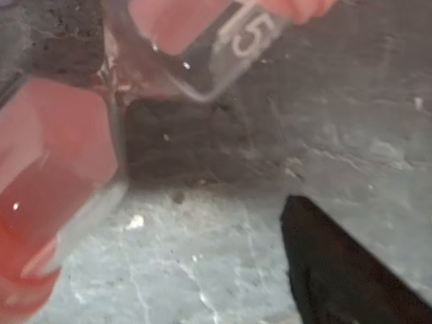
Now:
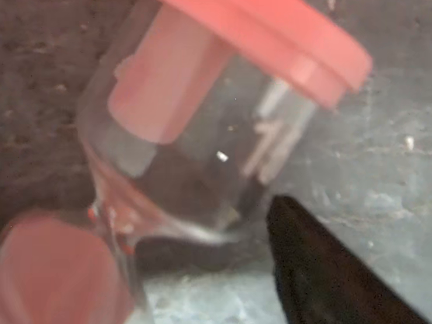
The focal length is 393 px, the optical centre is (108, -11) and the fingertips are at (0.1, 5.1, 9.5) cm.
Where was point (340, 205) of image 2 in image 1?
[347, 146]
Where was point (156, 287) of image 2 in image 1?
[176, 183]
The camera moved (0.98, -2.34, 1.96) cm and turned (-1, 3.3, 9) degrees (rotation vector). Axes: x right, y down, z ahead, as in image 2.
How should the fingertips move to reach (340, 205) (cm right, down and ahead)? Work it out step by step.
In image 1: (347, 146)
Lens distortion: small
With the camera's turn undone = (347, 146) rotated by (1, -3.3, -9) degrees = (336, 97)
Shift in y = 97 - 205 = -108 px
Pixels from centre = 97 - (-11) = 108 px
Depth = (focal length · move down - pixels from centre · move ahead) / shift = (393 · (-2.34) - 108 · 1.96) / (-108) = (-919.62 - 211.68) / (-108) = -1131.3 / (-108) = 10.5 cm
Right of the camera ≈ 6.2 cm
Down from the camera ≈ 5.4 cm
From the fingertips = (right, down, depth) - fingertips = (6.2, 5.4, 10.5) - (0.1, 5.1, 9.5) = (6.1, 0.3, 1.0) cm
Between the fingers? no
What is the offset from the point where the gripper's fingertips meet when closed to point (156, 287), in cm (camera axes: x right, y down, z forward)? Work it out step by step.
In image 1: (176, 183)
Lens distortion: small
With the camera's turn undone = (176, 183) rotated by (1, -3.3, -9) degrees = (181, 162)
Shift in y = 162 - 287 = -125 px
Pixels from centre = 162 - (-11) = 173 px
Depth = (focal length · move down - pixels from centre · move ahead) / shift = (393 · (-2.34) - 173 · 1.96) / (-125) = (-919.62 - 339.08) / (-125) = -1258.7 / (-125) = 10.1 cm
Right of the camera ≈ 1.3 cm
Down from the camera ≈ 7.2 cm
From the fingertips = (right, down, depth) - fingertips = (1.3, 7.2, 10.1) - (0.1, 5.1, 9.5) = (1.2, 2.1, 0.6) cm
Between the fingers? no
